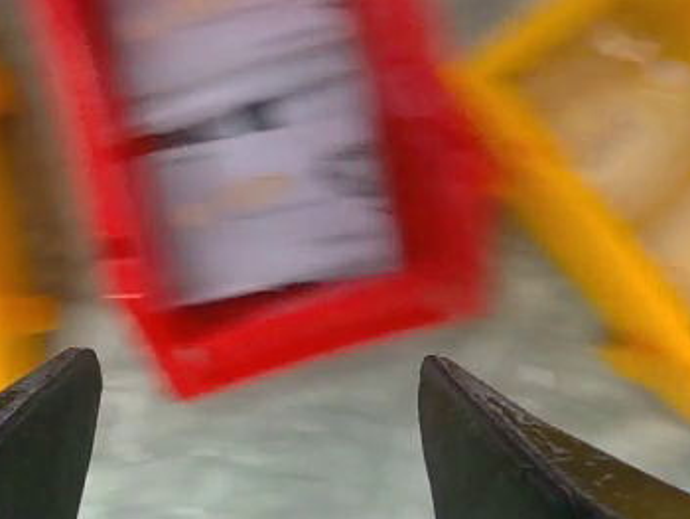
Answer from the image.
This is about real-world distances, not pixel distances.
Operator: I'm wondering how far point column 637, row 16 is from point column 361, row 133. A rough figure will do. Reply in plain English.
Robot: Measured in 3D, the distance from point column 361, row 133 to point column 637, row 16 is 118 millimetres.
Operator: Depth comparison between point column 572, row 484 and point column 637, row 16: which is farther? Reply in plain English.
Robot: When point column 572, row 484 and point column 637, row 16 are compared by camera distance, the farther is point column 637, row 16.
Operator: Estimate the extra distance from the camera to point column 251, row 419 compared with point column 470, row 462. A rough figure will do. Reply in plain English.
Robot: Behind point column 470, row 462, at a greater camera distance, sits point column 251, row 419, by 195 millimetres.
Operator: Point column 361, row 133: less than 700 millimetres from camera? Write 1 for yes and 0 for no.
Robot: 1
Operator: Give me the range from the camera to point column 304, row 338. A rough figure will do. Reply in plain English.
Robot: Point column 304, row 338 has a depth from the camera of 276 millimetres.
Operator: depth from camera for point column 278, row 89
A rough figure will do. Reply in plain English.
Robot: Measured from the camera, point column 278, row 89 is 298 millimetres away.
